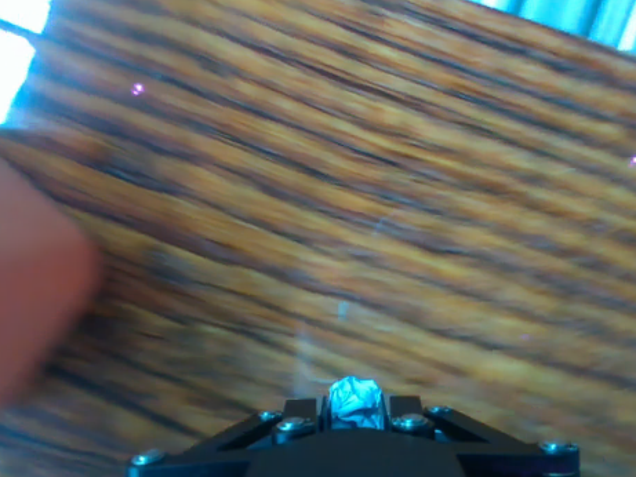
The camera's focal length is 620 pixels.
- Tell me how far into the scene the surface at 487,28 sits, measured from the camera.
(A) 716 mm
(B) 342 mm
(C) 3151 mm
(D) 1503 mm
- B
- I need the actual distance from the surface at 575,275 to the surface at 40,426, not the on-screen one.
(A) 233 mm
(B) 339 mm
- B
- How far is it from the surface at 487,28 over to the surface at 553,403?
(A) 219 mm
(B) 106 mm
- A
